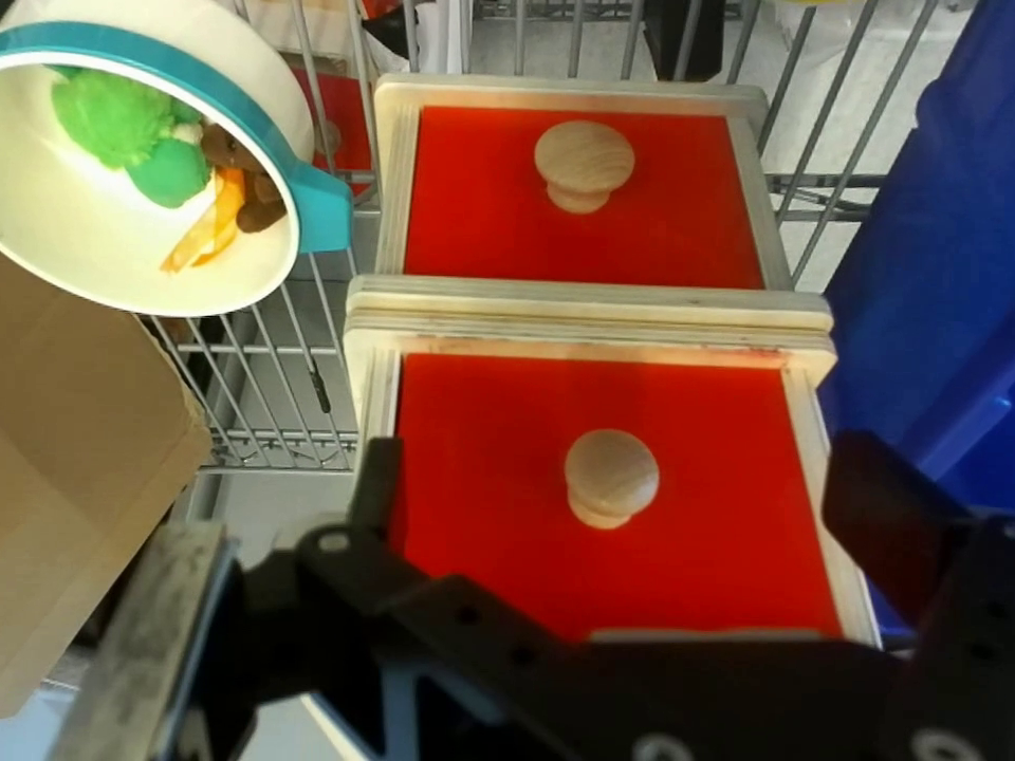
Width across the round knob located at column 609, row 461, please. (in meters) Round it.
about 0.02 meters
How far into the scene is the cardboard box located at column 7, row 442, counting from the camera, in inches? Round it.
about 15 inches
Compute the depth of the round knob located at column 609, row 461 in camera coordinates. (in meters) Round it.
about 0.19 meters
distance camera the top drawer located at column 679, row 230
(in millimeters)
about 256 millimeters
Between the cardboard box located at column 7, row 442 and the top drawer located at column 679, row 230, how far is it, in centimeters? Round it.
about 32 centimeters
